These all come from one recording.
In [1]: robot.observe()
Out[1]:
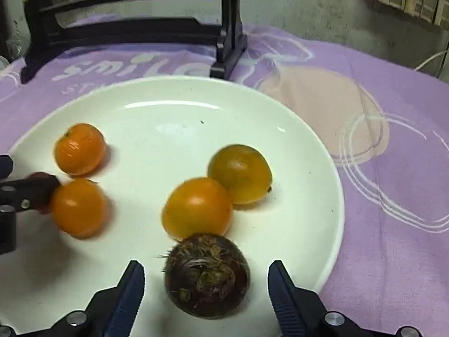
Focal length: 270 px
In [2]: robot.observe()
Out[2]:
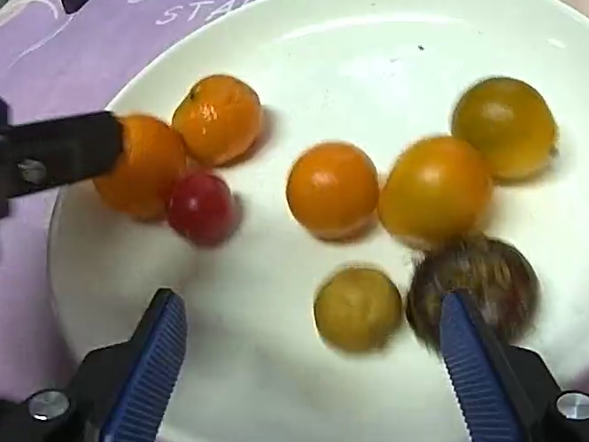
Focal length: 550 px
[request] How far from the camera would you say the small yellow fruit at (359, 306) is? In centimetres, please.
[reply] 16.5 centimetres
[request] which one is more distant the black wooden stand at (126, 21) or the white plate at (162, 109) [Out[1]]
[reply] The black wooden stand
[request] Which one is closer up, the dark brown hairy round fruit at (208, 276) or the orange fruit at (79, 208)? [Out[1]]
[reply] The dark brown hairy round fruit
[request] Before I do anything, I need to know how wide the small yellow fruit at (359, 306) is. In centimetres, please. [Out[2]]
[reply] 2.9 centimetres
